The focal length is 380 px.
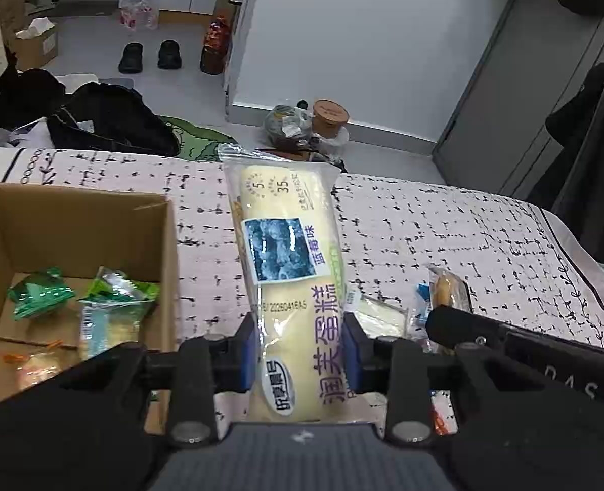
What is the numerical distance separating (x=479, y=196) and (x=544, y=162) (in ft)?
2.411

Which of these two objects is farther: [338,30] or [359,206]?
[338,30]

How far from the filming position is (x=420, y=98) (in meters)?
1.432

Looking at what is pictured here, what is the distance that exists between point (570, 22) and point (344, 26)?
2.672 feet

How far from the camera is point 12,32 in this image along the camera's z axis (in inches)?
44.89

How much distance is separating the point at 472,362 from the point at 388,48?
1420 mm

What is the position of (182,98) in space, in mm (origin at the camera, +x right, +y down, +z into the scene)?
(-493, -598, 1411)

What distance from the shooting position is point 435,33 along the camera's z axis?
1.206 metres

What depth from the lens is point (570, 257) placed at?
50.7cm

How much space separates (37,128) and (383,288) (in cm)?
102.7

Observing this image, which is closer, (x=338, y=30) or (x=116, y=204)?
(x=116, y=204)

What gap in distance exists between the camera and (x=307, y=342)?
0.450ft

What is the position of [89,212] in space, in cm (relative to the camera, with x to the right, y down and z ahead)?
(-15.9, -2.4, 25.1)

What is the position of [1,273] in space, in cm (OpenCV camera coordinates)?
(-25.0, 2.6, 24.0)

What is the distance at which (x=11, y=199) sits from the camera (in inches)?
8.74

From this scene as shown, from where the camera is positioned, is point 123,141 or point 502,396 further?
point 123,141

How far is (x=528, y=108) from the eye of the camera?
108.5 centimetres

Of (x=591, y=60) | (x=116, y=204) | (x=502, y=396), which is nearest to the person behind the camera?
(x=502, y=396)

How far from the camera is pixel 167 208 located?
253mm

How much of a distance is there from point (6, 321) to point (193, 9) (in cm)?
242.2

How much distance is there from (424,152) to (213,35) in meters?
1.106

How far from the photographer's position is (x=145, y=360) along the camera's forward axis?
89 millimetres

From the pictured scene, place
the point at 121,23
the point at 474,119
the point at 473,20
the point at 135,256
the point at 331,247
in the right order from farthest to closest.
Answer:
the point at 121,23 → the point at 474,119 → the point at 473,20 → the point at 135,256 → the point at 331,247
